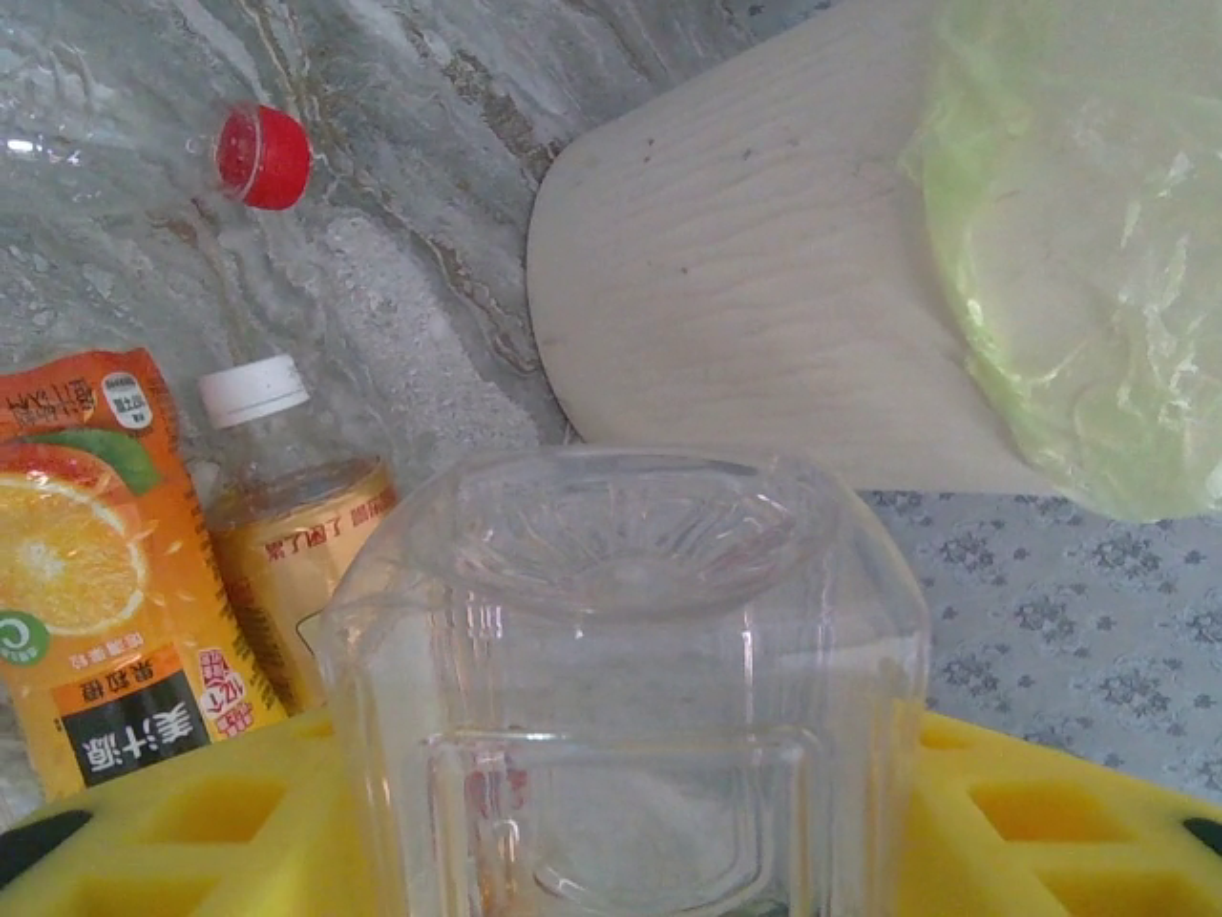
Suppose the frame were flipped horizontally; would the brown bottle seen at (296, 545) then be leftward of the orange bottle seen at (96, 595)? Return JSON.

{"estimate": "yes"}

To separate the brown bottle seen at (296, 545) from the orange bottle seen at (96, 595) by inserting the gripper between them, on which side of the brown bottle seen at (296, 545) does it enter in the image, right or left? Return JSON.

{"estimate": "left"}

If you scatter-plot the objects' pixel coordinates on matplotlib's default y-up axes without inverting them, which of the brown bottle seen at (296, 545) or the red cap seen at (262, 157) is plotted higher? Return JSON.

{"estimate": "the brown bottle"}

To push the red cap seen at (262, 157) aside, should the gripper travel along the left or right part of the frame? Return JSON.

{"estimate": "left"}

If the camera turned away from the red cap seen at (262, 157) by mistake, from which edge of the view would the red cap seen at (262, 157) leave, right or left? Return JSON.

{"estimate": "left"}

